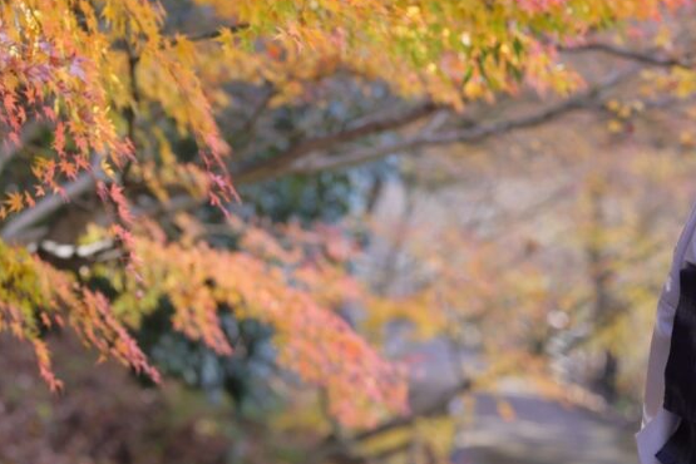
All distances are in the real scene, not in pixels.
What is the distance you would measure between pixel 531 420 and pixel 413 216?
25.4m

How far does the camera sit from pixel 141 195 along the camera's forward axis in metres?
11.0

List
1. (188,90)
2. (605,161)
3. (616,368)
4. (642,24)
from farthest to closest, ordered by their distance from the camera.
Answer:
(616,368) > (605,161) > (642,24) > (188,90)

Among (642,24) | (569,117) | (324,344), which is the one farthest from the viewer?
(569,117)

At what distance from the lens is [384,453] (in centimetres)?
2253

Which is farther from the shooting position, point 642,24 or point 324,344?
point 642,24

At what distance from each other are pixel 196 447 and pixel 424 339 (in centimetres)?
478

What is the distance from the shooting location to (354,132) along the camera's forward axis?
34.4 feet

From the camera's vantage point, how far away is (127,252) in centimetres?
749

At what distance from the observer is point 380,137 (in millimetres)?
15158

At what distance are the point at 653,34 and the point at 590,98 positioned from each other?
464mm

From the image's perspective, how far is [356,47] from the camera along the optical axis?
720 centimetres

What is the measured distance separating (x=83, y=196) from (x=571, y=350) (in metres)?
14.7

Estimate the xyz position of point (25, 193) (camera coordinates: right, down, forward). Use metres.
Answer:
(-0.76, -0.09, 6.16)

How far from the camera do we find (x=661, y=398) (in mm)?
5030

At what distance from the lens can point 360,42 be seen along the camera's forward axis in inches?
279

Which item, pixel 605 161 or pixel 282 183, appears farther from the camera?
pixel 605 161

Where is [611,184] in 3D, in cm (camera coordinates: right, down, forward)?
(241, -43, 2371)

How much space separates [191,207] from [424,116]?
1082 mm

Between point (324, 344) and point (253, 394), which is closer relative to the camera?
point (324, 344)

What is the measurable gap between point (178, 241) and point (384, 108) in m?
4.36

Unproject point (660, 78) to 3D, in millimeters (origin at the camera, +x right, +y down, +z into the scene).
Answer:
(1250, -615, 10385)

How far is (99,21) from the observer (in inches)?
346
